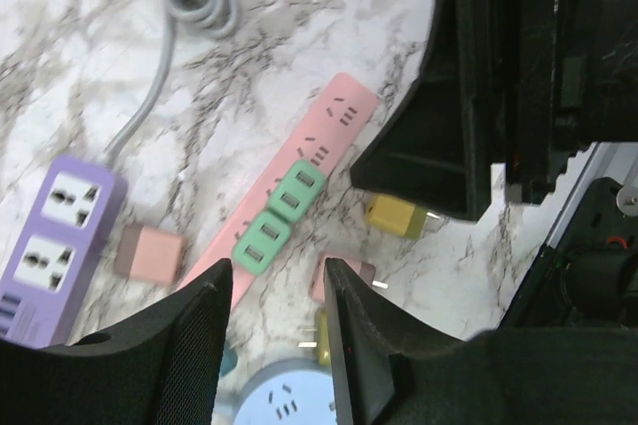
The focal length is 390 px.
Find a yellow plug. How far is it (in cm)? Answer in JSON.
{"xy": [394, 215], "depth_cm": 31.6}
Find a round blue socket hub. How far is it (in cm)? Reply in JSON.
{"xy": [287, 398], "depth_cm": 29.4}
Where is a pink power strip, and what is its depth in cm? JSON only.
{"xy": [326, 132], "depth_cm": 31.3}
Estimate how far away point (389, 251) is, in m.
0.342
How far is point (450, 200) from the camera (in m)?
0.178
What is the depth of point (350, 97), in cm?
31.8
